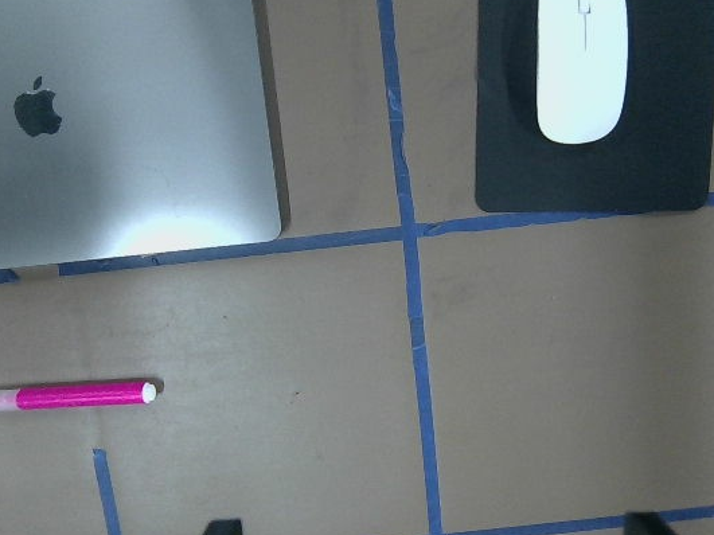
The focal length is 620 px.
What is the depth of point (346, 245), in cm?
44.2
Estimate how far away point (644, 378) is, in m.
0.464
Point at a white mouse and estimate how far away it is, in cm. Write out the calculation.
Position in the image: (582, 66)
Edge pixels: (538, 63), (627, 63)
Size in the image = 627 − 538 = 89 px
True size ≈ 5.9 cm
Depth = focal length × true size / size in the image = 620 × 5.9 / 89 = 41.1 cm
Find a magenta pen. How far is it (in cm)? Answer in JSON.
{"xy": [121, 393], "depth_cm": 44.5}
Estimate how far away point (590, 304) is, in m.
0.453
